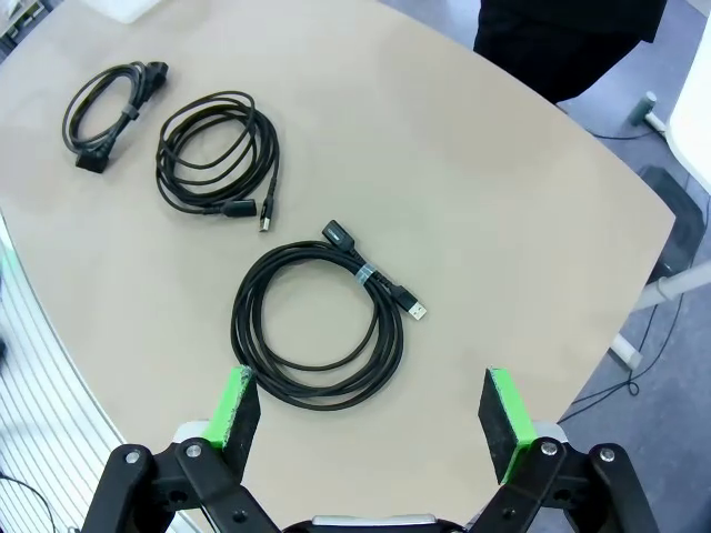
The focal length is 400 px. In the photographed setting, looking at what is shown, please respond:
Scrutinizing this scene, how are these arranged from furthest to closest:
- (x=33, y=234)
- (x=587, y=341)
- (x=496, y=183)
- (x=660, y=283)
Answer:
(x=660, y=283), (x=33, y=234), (x=496, y=183), (x=587, y=341)

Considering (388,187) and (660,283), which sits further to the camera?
(660,283)

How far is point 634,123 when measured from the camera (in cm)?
133.0

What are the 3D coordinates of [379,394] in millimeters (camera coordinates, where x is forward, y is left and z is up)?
(348, -20, -106)

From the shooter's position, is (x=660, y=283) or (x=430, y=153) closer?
(x=430, y=153)

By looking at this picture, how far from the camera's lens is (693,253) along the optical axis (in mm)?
800

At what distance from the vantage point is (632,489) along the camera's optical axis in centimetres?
7.0

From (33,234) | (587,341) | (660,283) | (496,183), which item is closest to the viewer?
(587,341)

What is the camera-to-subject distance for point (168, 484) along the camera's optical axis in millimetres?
85

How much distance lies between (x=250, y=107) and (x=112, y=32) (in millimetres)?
404

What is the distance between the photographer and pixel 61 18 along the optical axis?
0.564 m

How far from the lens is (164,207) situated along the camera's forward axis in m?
0.411

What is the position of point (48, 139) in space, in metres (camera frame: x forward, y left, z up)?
(0.465, 0.479, 0.212)

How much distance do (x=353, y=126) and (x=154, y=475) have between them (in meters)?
0.395

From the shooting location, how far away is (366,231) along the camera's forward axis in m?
0.385

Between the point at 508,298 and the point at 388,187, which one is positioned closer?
the point at 508,298

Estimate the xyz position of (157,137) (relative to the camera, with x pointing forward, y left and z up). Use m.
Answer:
(0.437, 0.248, 0.173)

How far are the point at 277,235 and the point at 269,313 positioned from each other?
0.254 ft

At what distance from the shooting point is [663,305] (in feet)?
3.775

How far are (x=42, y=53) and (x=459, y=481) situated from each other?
0.988 m

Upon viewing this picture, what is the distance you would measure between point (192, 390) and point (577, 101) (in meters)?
1.708

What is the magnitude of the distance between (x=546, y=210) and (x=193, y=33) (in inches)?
20.89

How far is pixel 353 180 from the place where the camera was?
0.398m
